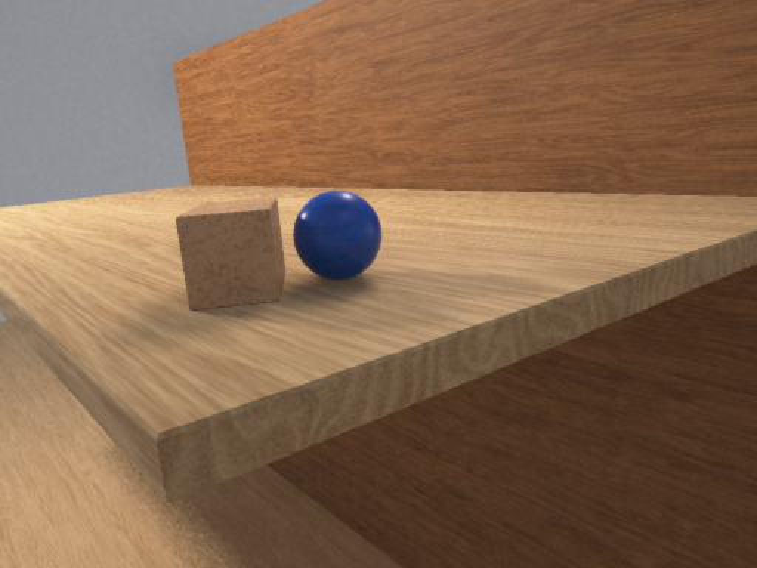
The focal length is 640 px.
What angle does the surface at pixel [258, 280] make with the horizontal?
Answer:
~90°.
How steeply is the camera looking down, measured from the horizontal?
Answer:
~13°.
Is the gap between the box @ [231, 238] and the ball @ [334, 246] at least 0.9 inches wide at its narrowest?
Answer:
No.
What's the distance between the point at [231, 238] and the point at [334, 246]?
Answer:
~2.8 inches.
